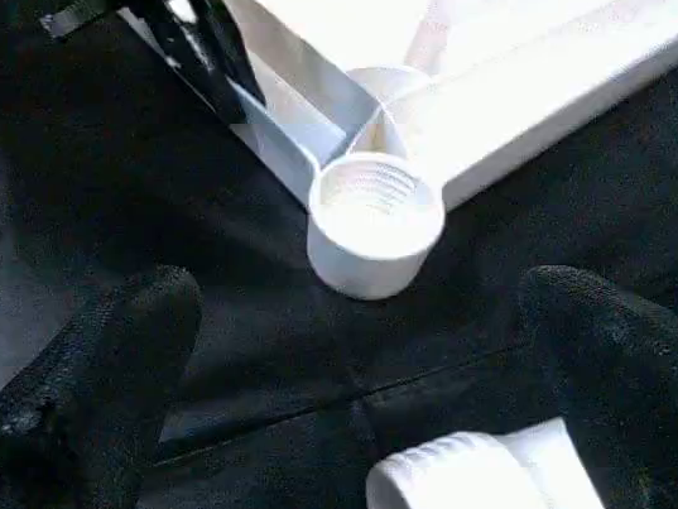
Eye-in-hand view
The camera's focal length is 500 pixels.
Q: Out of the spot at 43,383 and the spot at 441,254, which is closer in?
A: the spot at 43,383
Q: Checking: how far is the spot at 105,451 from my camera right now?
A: 6.3 centimeters
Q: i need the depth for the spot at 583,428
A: 8.0 centimeters
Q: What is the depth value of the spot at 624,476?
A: 7.1 centimeters
